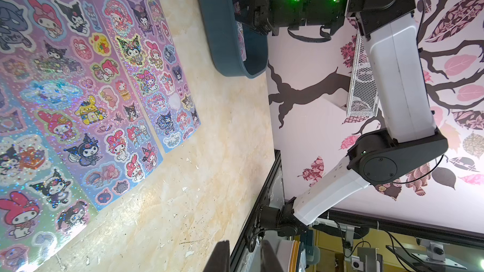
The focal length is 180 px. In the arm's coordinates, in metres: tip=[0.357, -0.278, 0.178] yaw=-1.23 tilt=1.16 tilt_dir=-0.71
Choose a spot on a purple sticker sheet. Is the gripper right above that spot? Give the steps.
Purple sticker sheet: at (134, 22)
Where the gripper would land: (86, 209)
Error right in the picture: about 0.040 m
Error up in the picture: about 0.183 m
Picture right, in the arm's axes = (cos(yaw), sin(yaw)) = (cos(-1.23), sin(-1.23)) = (0.334, -0.942)
Picture up, in the arm's axes = (-sin(yaw), cos(yaw)) = (0.942, 0.334)
Move = error right * picture right + error up * picture up = 0.040 * (0.334, -0.942) + 0.183 * (0.942, 0.334) = (0.186, 0.023) m
Goal = tip + move = (0.357, -0.278) + (0.186, 0.023) = (0.543, -0.255) m
Length of the move = sqrt(0.186^2 + 0.023^2) = 0.187 m
Lined up (within 0.02 m)? 0.187 >= 0.02, so no
